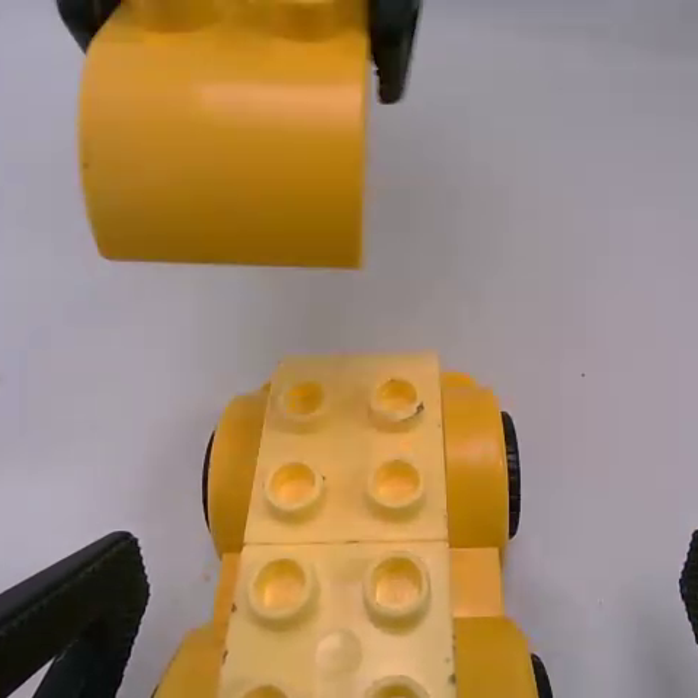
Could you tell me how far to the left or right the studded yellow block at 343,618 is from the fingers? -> Approximately 10 mm to the left.
